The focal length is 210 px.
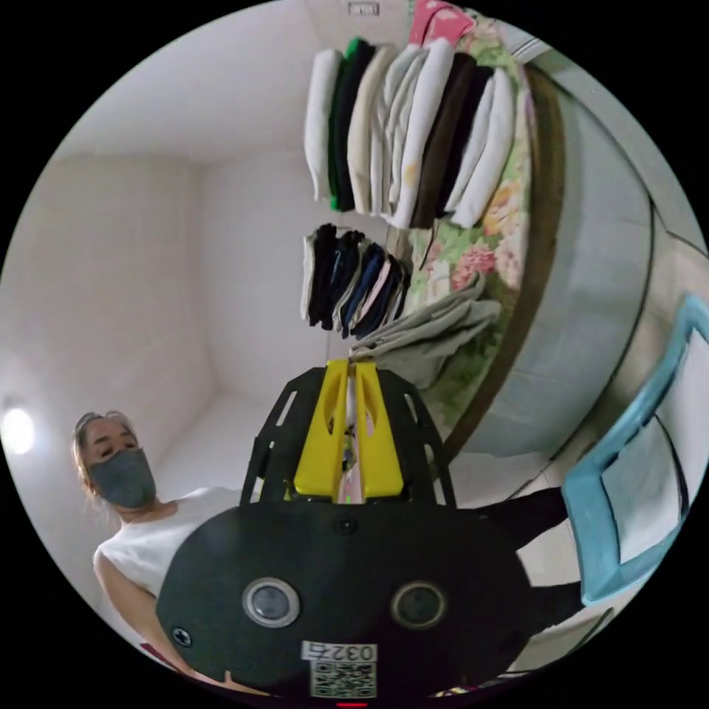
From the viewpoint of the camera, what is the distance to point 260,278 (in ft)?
5.594

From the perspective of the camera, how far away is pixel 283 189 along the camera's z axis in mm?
1284

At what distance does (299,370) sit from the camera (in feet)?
7.222

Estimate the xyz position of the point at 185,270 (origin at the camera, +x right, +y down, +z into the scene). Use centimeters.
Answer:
(-172.0, -93.2, 164.7)

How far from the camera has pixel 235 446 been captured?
74.59 inches

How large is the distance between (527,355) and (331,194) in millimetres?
384

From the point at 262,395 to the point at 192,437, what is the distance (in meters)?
0.995

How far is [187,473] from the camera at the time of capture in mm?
1467

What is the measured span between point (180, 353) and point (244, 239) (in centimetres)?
134.6

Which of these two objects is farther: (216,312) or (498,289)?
(216,312)

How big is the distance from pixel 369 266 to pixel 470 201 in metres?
0.402

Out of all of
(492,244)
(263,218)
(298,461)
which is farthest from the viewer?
(263,218)

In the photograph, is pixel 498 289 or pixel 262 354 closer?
pixel 498 289

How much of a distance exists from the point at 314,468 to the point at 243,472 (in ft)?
7.195

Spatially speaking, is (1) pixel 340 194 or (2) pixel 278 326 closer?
(1) pixel 340 194

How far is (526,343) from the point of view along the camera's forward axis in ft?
0.795

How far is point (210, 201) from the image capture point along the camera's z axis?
1.340 m

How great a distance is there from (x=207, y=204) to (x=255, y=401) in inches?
89.92

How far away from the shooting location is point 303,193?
1.298 m

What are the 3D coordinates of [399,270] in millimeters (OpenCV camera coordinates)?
(149, -275, 596)

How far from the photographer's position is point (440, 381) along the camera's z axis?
33.0 cm

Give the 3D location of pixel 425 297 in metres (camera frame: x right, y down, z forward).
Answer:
(0.150, -0.127, 0.392)

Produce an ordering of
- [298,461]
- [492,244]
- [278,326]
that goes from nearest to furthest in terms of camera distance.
[298,461], [492,244], [278,326]
